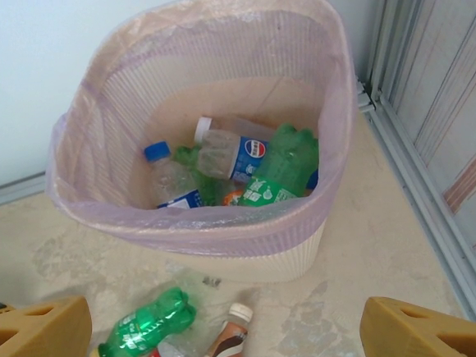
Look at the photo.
To put a marker next to the white cap located at (240, 311) on the side farthest from the green bottle located at (138, 332), should it go on the left or right of the white cap located at (240, 311) in the photo?
[A] right
[B] left
=> A
If the photo were rotated 360 degrees, which side would the green bottle located at (138, 332) end up on, right or left?
[A] left
[B] right
=> A
